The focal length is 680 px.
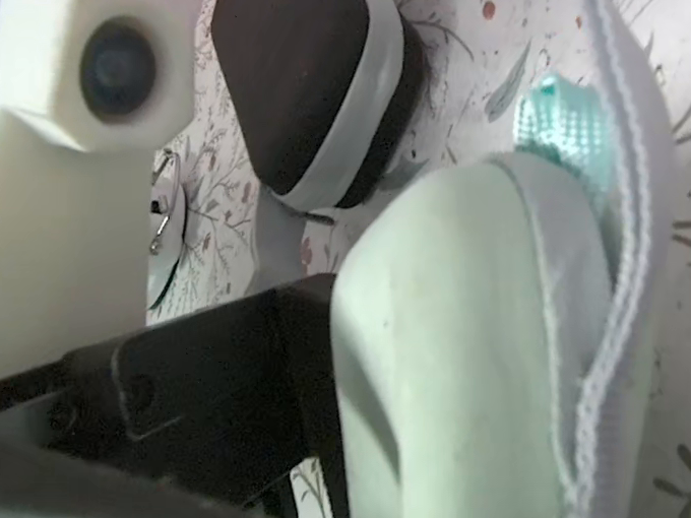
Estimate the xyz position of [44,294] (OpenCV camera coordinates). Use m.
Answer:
(-0.058, 0.006, 0.159)

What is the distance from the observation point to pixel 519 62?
197 millimetres

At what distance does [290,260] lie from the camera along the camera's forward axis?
0.895 feet

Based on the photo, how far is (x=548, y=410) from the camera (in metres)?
0.072

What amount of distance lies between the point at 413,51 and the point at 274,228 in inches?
3.21

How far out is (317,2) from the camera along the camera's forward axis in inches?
10.30

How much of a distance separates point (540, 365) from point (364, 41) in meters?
0.179

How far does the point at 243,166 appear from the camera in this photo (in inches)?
16.40

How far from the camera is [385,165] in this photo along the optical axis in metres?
0.259

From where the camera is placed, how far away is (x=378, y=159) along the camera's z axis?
9.90 inches

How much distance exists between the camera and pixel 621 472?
73 mm

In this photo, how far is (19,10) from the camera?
5.83 inches

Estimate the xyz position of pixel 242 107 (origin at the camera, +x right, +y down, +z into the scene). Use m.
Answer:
(-0.039, -0.060, 0.297)

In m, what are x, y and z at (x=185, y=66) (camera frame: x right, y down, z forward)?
(-0.033, -0.040, 0.160)
